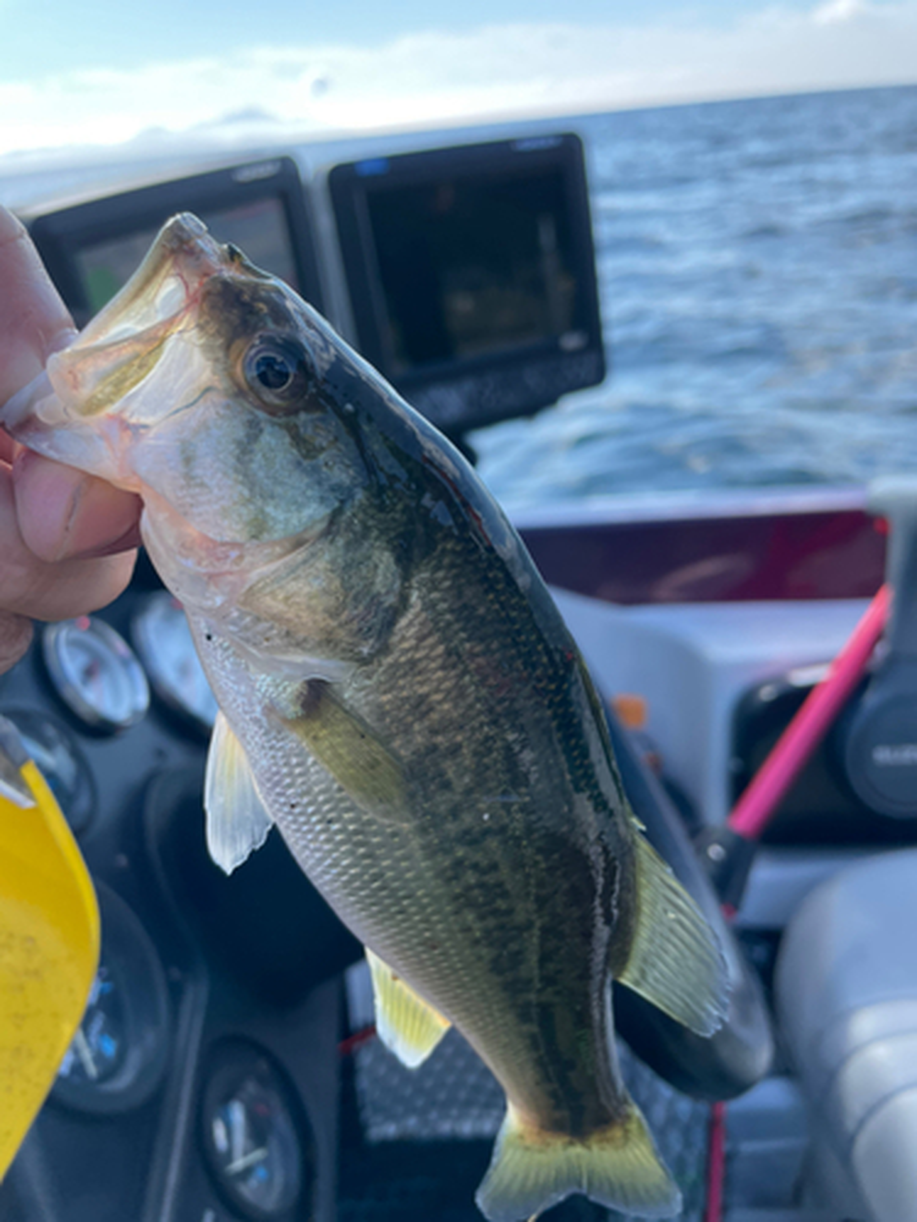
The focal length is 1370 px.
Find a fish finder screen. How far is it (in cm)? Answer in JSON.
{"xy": [223, 226], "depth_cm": 124.7}
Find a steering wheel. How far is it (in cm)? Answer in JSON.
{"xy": [747, 1000], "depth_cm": 84.7}
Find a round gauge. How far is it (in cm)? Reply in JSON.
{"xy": [118, 1022], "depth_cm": 74.9}
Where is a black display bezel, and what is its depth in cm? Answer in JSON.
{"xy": [167, 204], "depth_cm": 117.6}
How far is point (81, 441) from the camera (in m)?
0.598
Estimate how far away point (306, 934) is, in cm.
86.4
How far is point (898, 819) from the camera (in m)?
1.310
